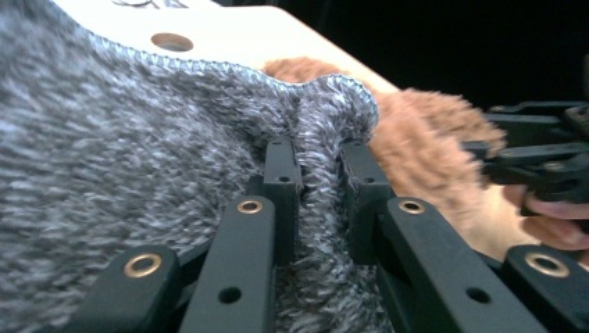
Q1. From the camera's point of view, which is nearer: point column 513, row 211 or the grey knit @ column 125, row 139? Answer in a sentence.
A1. Comparing point column 513, row 211 and the grey knit @ column 125, row 139, the smaller distance from the camera belongs to the grey knit @ column 125, row 139.

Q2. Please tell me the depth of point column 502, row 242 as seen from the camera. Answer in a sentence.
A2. The camera is separated from point column 502, row 242 by 28.0 centimetres.

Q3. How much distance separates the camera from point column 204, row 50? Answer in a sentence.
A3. The distance between the lens and point column 204, row 50 is 37.2 centimetres.

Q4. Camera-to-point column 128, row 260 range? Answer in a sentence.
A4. Point column 128, row 260 appears at a camera distance of 6.0 centimetres.

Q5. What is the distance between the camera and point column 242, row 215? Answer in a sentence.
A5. Seen from the camera, point column 242, row 215 lies at a depth of 7.0 centimetres.

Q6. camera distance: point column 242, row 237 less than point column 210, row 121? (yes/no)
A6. yes

